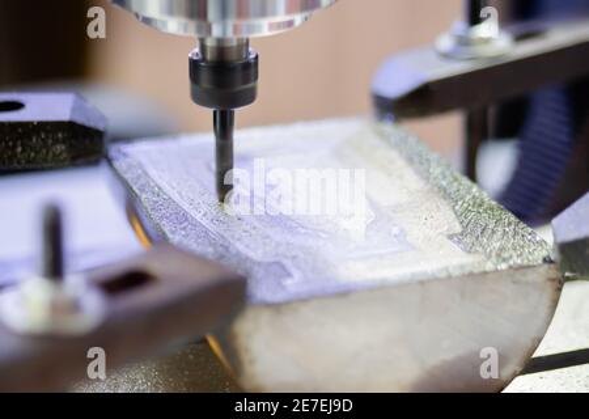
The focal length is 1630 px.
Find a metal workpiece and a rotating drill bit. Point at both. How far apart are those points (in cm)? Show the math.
Metal workpiece: at (352, 261), depth ≈ 43.1 cm
Rotating drill bit: at (224, 94), depth ≈ 44.6 cm
Gap in the image plane ≈ 5.7 cm
Depth gap = 44.6 − 43.1 = 1.5 cm
Distance = √(gap in the image plane² + depth gap²) = √(5.7² + 1.5²) = 5.9 cm
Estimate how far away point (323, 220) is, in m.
0.458
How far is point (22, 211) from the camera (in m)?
0.585
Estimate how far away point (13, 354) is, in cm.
37.0
